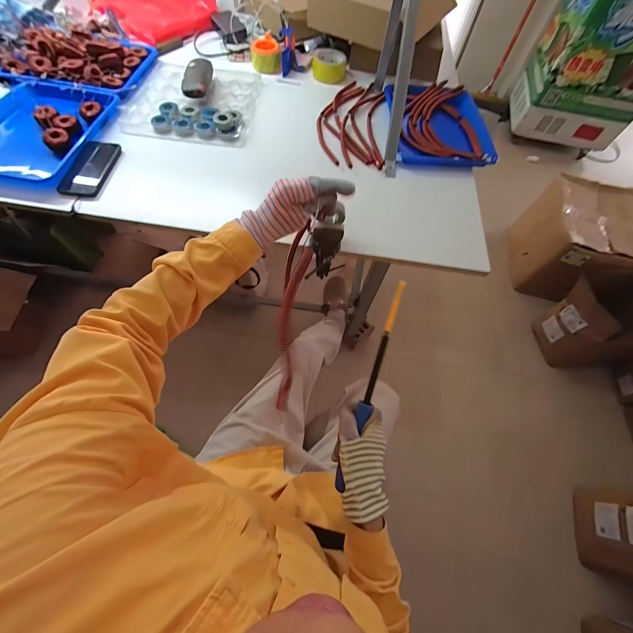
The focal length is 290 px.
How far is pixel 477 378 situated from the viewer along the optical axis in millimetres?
1419

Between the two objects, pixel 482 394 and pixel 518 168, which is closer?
pixel 482 394

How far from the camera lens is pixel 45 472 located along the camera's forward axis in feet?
0.592

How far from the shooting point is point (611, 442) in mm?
1285

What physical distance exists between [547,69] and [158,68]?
6.700ft

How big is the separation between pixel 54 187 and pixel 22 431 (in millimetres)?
613

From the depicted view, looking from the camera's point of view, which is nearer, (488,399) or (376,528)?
(376,528)

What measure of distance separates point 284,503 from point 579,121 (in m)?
2.505

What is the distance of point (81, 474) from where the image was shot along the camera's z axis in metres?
0.192

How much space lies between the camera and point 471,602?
115.1 cm

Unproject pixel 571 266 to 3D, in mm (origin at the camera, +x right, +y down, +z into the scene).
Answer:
(1048, -204, 1186)

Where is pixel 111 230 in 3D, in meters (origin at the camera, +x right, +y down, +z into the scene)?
(-1.009, -0.420, 1.418)

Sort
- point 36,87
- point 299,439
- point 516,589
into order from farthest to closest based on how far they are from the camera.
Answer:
1. point 516,589
2. point 36,87
3. point 299,439

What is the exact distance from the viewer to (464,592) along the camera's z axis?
3.859 feet

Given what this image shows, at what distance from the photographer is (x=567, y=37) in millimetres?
1504

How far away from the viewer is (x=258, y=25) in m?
0.939

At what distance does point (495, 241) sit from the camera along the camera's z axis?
1512 millimetres

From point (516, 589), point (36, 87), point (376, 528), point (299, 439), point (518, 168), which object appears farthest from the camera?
point (518, 168)

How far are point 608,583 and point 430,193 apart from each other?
1402 mm

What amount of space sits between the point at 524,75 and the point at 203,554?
2792 mm

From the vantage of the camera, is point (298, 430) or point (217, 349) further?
point (217, 349)

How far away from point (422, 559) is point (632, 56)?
2398 mm

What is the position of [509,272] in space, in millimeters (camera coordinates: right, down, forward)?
(1010, -231, 1511)
